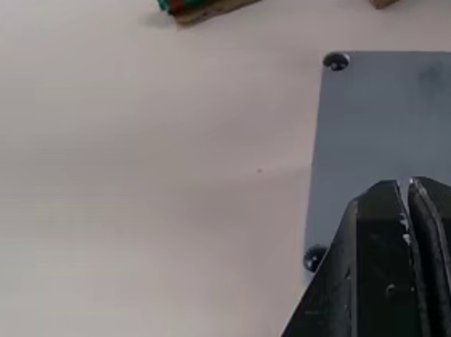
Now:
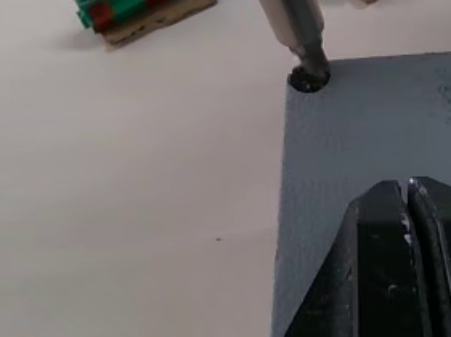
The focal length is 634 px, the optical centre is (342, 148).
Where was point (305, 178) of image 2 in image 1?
[335, 120]
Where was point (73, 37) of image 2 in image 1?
[152, 17]
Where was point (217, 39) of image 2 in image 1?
[263, 27]
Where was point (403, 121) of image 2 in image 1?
[396, 90]
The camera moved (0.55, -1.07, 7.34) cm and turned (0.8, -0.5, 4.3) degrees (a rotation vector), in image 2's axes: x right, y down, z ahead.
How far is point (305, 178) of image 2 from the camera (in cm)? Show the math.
Match in image 1: (335, 120)
Lens distortion: small
Without the rotation = (335, 120) rotated by (-0.8, 0.5, -4.3) degrees = (339, 129)
Parallax in y = 129 - 178 = -49 px
Pixels from centre = 129 - 148 = -19 px
Depth = (focal length * move down - pixels from centre * move ahead) / parallax = (634 * (-1.07) - (-19) * 7.34) / (-49) = (-678.38 - (-139.46)) / (-49) = -538.92 / (-49) = 11.0 cm
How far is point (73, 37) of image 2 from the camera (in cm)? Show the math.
Match in image 1: (152, 17)
Lens distortion: small
Without the rotation = (152, 17) rotated by (-0.8, 0.5, -4.3) degrees = (150, 41)
Parallax in x = 150 - 73 = 77 px
Pixels from centre = 150 - 342 = -192 px
Depth = (focal length * move right - pixels from centre * move ahead) / parallax = (634 * 0.55 - (-192) * 7.34) / 77 = (348.7 - (-1409.28)) / 77 = 1757.98 / 77 = 22.8 cm
